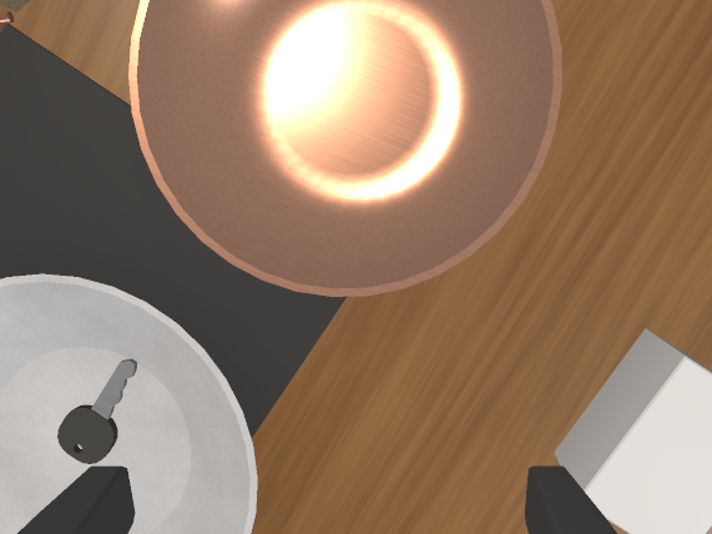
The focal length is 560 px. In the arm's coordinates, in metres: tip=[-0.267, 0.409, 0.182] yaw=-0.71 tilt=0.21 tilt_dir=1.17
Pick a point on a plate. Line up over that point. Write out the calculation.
Plate: pixel (155, 418)
Where the gripper would land: (384, 299)
Offset right in the image ≈ -0.098 m
Offset up in the image ≈ -0.051 m
Image right, in the arm's axes = (cos(yaw), sin(yaw)) = (cos(-0.71), sin(-0.71)) = (0.758, -0.652)
Image up, in the arm's axes = (-sin(yaw), cos(yaw)) = (0.652, 0.758)
Move = offset right * image right + offset up * image up = -0.098 * (0.758, -0.652) + (-0.051) * (0.652, 0.758) = (-0.108, 0.025) m
New position = tip + move = (-0.267, 0.409) + (-0.108, 0.025) = (-0.375, 0.434) m
Distance to move = sqrt((-0.108)^2 + 0.025^2) = 0.111 m
Lined up before the move (within 0.02 m)? 0.111 >= 0.02, so no
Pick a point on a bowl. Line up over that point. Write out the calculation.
Bowl: pixel (346, 99)
Where the gripper would land: (384, 299)
Offset right in the image ≈ -0.014 m
Offset up in the image ≈ 0.081 m
Image right, in the arm's axes = (cos(yaw), sin(yaw)) = (cos(-0.71), sin(-0.71)) = (0.758, -0.652)
Image up, in the arm's axes = (-sin(yaw), cos(yaw)) = (0.652, 0.758)
Move = offset right * image right + offset up * image up = -0.014 * (0.758, -0.652) + 0.081 * (0.652, 0.758) = (0.042, 0.071) m
New position = tip + move = (-0.267, 0.409) + (0.042, 0.071) = (-0.225, 0.480) m
Distance to move = sqrt(0.042^2 + 0.071^2) = 0.082 m
Lined up before the move (within 0.02 m)? 0.082 >= 0.02, so no
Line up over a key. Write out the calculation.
Key: pixel (96, 419)
Where the gripper would land: (384, 299)
Offset right in the image ≈ -0.121 m
Offset up in the image ≈ -0.051 m
Image right, in the arm's axes = (cos(yaw), sin(yaw)) = (cos(-0.71), sin(-0.71)) = (0.758, -0.652)
Image up, in the arm's axes = (-sin(yaw), cos(yaw)) = (0.652, 0.758)
Move = offset right * image right + offset up * image up = -0.121 * (0.758, -0.652) + (-0.051) * (0.652, 0.758) = (-0.125, 0.040) m
New position = tip + move = (-0.267, 0.409) + (-0.125, 0.040) = (-0.392, 0.449) m
Distance to move = sqrt((-0.125)^2 + 0.040^2) = 0.131 m
Lined up before the move (within 0.02 m)? 0.131 >= 0.02, so no
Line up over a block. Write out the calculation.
Block: pixel (667, 442)
Where the gripper would land: (384, 299)
Offset right in the image ≈ 0.100 m
Offset up in the image ≈ -0.040 m
Image right, in the arm's axes = (cos(yaw), sin(yaw)) = (cos(-0.71), sin(-0.71)) = (0.758, -0.652)
Image up, in the arm's axes = (-sin(yaw), cos(yaw)) = (0.652, 0.758)
Move = offset right * image right + offset up * image up = 0.100 * (0.758, -0.652) + (-0.040) * (0.652, 0.758) = (0.050, -0.096) m
New position = tip + move = (-0.267, 0.409) + (0.050, -0.096) = (-0.217, 0.313) m
Distance to move = sqrt(0.050^2 + (-0.096)^2) = 0.108 m
Lined up before the move (within 0.02 m)? 0.108 >= 0.02, so no
